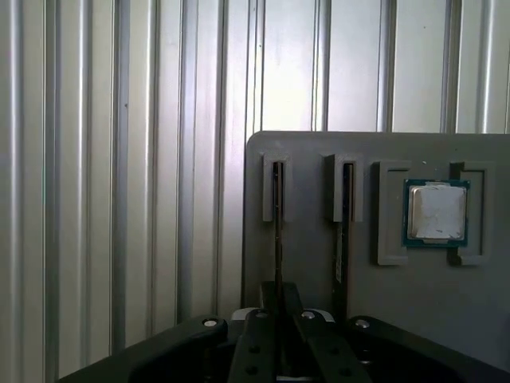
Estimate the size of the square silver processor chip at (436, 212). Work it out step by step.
Physical size ≈ 3.3 cm
Endpoints: (435, 243), (438, 183)
Size in pixels = √((438 - 435)² + (243 - 183)²) = 60 px
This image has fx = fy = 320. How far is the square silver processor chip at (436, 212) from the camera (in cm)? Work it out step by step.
Distance from the camera = focal length × physical size / size in pixels = 320 × 3.3 / 60 = 17.6 cm
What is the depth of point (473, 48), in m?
0.19
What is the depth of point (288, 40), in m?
0.18
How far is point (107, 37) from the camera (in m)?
0.18
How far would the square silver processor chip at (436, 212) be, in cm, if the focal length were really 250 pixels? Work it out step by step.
Distance from the camera = focal length × physical size / size in pixels = 250 × 3.3 / 60 = 13.8 cm
